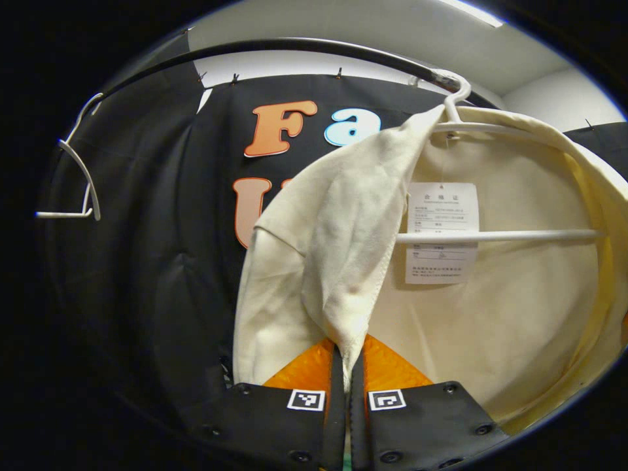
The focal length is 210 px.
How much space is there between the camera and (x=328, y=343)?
0.113 metres

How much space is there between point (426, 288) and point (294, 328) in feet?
0.368

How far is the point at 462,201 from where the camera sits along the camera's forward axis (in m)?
0.114

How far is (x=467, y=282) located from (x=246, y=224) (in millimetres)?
688

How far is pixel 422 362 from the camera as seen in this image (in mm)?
115

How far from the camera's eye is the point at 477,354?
0.322 ft

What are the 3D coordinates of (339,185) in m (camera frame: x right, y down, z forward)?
(0.016, -0.037, 0.133)

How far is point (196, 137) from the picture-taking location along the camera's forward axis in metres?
0.733

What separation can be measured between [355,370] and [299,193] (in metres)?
0.151

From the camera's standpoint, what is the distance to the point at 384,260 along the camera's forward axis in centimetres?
11.0

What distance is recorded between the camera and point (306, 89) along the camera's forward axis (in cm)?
72.7

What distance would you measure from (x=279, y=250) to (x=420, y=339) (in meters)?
0.139

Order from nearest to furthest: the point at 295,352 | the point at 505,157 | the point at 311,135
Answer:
the point at 505,157 < the point at 295,352 < the point at 311,135

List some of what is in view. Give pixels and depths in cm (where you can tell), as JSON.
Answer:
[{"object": "paper tag", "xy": [442, 214], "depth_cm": 11.8}, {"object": "cream jacket", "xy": [506, 308], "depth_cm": 9.6}, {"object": "white hanger", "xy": [492, 235]}, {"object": "black rail", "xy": [296, 46]}]

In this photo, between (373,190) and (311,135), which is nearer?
(373,190)

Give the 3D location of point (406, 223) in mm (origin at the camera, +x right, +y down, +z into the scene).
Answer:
(60, -9, 127)

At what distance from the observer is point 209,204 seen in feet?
2.525

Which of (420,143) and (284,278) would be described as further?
(284,278)
